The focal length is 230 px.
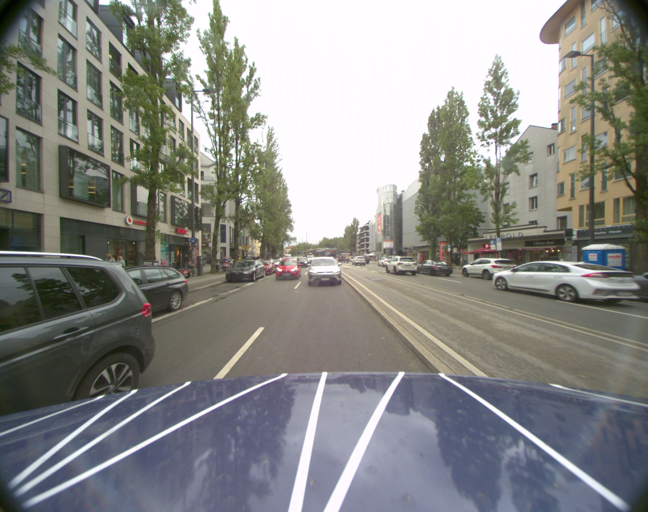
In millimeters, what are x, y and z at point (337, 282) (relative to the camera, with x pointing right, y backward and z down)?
(702, -12901, 1356)

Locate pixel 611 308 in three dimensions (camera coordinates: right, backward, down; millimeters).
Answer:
(9615, -7653, 1671)

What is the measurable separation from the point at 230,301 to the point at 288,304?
248 cm

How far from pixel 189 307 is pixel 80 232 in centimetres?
1382

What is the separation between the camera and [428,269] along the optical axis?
19.9 m

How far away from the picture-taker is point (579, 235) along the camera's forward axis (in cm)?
2067

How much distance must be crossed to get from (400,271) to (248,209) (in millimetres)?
19299

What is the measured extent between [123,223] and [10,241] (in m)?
7.81

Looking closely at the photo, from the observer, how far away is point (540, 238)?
28.5m

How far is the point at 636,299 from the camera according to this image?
21.6 feet

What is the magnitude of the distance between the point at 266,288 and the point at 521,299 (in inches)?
457

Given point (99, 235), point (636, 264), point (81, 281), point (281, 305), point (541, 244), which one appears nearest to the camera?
point (81, 281)

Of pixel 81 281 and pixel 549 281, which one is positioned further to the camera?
pixel 549 281

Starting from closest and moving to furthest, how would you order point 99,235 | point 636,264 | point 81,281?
point 81,281
point 636,264
point 99,235

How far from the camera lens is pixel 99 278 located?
2.46 m

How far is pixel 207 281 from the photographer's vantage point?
50.1ft

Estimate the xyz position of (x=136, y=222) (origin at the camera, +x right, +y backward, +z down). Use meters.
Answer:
(-16.43, -19.75, -3.12)

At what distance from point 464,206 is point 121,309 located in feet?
112

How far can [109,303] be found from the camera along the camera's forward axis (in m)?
2.37

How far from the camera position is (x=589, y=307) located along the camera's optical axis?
24.0ft

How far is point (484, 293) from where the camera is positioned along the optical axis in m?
10.3

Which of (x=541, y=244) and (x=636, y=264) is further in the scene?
(x=541, y=244)

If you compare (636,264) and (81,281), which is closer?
(81,281)
